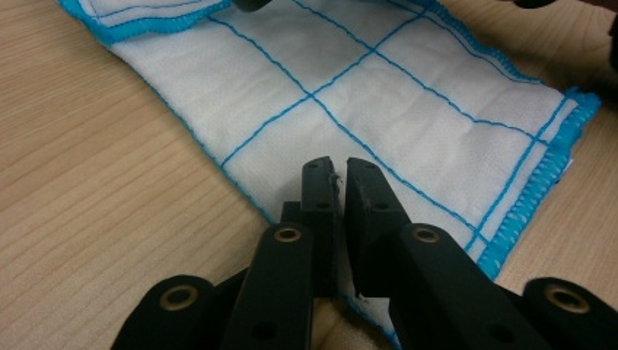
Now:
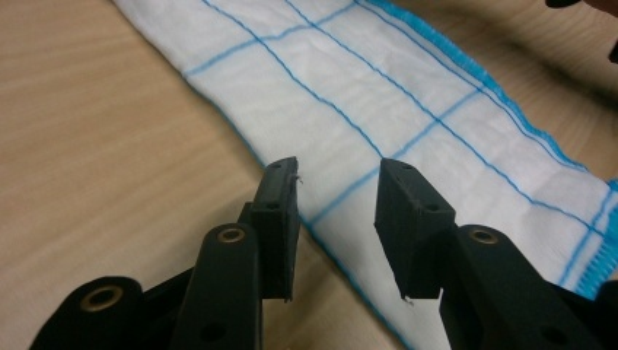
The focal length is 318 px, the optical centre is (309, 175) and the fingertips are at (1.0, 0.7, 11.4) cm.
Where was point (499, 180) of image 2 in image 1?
[438, 102]
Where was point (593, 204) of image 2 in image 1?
[542, 115]
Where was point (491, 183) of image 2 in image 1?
[429, 106]
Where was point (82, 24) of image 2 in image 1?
out of view
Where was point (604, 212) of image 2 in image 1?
[553, 121]
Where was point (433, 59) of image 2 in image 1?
out of view
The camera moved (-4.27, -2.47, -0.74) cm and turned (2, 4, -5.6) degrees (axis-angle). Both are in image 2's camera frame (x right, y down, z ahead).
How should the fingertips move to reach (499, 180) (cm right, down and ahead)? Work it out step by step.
In image 1: (438, 102)
Lens distortion: small
With the camera's turn undone = (438, 102) rotated by (-2, -4, 5.6) degrees = (418, 127)
Shift in x = 418 - 499 = -81 px
Pixels from centre = 418 - 309 = 109 px
Depth = (focal length · move right - pixels from centre · move ahead) / shift = (318 · (-4.27) - 109 · (-0.74)) / (-81) = (-1357.86 - (-80.66)) / (-81) = -1277.2 / (-81) = 15.8 cm
Right of the camera = (x - centre x) · depth / focal length = (499 - 309) · 15.8 / 318 = 9.4 cm
Down from the camera = (y - centre y) · depth / focal length = (180 - 175) · 15.8 / 318 = 0.2 cm
Offset = (right, down, depth) - fingertips = (9.4, 0.2, 15.8) - (1.0, 0.7, 11.4) = (8.4, -0.5, 4.4) cm
Would the fingertips close on that exact spot? no
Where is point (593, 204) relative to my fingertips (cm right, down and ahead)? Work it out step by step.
In image 1: (542, 115)
Lens distortion: small
With the camera's turn undone = (542, 115) rotated by (-2, -4, 5.6) degrees = (512, 150)
Shift in x = 512 - 593 = -81 px
Pixels from centre = 512 - 309 = 203 px
Depth = (focal length · move right - pixels from centre · move ahead) / shift = (318 · (-4.27) - 203 · (-0.74)) / (-81) = (-1357.86 - (-150.22)) / (-81) = -1207.64 / (-81) = 14.9 cm
Right of the camera ≈ 13.5 cm
Down from the camera ≈ 1.4 cm
Offset = (right, down, depth) - fingertips = (13.5, 1.4, 14.9) - (1.0, 0.7, 11.4) = (12.5, 0.7, 3.5) cm
Would the fingertips close on that exact spot? no
